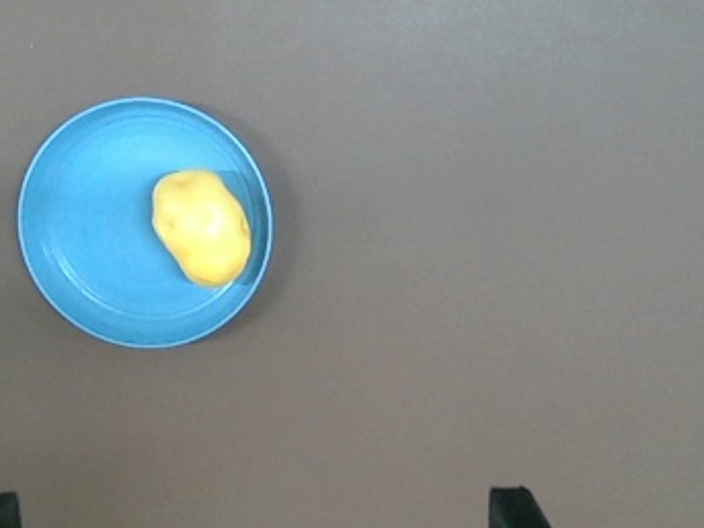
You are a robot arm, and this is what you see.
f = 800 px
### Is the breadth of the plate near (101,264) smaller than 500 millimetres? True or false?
true

